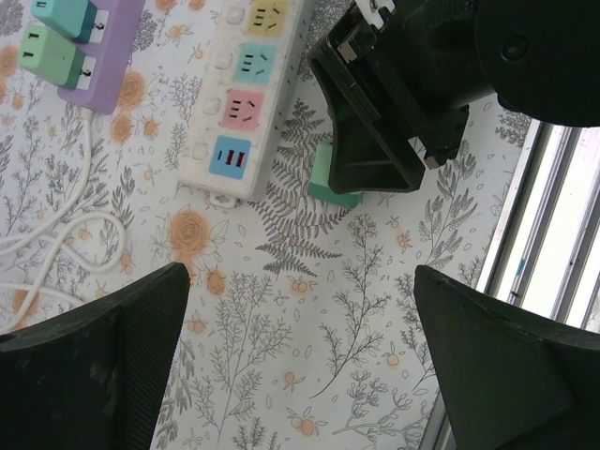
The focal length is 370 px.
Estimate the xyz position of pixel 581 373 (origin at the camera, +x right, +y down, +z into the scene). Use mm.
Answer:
(47, 24, 60)

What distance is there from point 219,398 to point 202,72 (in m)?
0.315

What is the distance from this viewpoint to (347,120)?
0.218 m

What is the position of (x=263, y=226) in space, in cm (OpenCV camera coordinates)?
(-3.0, 0.1, 33.5)

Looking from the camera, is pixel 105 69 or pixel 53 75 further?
pixel 105 69

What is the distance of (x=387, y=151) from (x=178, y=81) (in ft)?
0.866

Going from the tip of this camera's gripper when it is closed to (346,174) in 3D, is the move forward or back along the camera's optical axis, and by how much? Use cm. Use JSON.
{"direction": "forward", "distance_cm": 10.9}

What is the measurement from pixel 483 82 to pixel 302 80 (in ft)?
0.640

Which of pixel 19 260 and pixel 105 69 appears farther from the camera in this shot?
pixel 19 260

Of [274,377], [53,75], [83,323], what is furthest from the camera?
[53,75]

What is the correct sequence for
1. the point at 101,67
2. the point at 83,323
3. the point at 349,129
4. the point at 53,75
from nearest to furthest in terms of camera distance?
1. the point at 83,323
2. the point at 349,129
3. the point at 53,75
4. the point at 101,67

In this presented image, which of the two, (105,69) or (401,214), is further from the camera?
(105,69)

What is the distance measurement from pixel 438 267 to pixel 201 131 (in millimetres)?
232

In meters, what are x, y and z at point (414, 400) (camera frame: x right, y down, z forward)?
(0.093, 0.138, 0.287)

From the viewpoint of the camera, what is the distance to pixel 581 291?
0.262 metres

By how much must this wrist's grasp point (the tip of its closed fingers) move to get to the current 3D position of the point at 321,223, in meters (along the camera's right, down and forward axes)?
(0.020, -0.021, 0.171)

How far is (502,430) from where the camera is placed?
3.28 inches

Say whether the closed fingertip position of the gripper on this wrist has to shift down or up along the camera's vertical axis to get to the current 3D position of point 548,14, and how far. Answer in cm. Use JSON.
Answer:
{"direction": "up", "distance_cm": 7.3}

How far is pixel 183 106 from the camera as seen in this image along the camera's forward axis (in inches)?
14.58

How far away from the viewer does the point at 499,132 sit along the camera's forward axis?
28.5cm

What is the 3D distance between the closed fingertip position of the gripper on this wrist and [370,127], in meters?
0.095

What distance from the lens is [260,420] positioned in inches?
12.67

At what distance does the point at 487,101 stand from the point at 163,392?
300 millimetres

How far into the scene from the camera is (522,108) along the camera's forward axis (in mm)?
108

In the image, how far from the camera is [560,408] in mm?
65

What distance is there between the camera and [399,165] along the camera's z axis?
21.0 centimetres

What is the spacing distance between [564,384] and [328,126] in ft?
0.940
